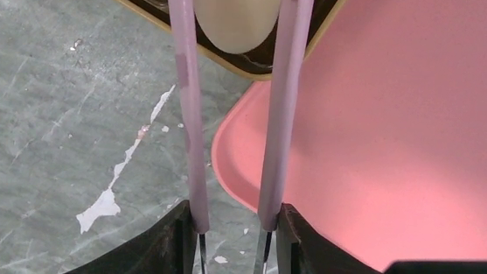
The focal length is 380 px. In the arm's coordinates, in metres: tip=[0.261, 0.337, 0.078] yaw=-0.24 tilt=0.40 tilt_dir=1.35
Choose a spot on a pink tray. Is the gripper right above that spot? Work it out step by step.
Pink tray: at (453, 154)
Going straight down, the gripper lands at: (243, 142)
Offset right in the image ~ 0.118 m
Offset up in the image ~ -0.008 m
Image right, in the arm's axes = (cos(yaw), sin(yaw)) = (cos(-0.24), sin(-0.24)) = (0.971, -0.238)
Image up, in the arm's axes = (-sin(yaw), cos(yaw)) = (0.238, 0.971)
Move = offset right * image right + offset up * image up = 0.118 * (0.971, -0.238) + (-0.008) * (0.238, 0.971) = (0.113, -0.036) m
New position = tip + move = (0.261, 0.337) + (0.113, -0.036) = (0.374, 0.301) m
Length of the move = sqrt(0.113**2 + (-0.036)**2) = 0.119 m
Lined up (within 0.02 m)? 0.119 >= 0.02, so no
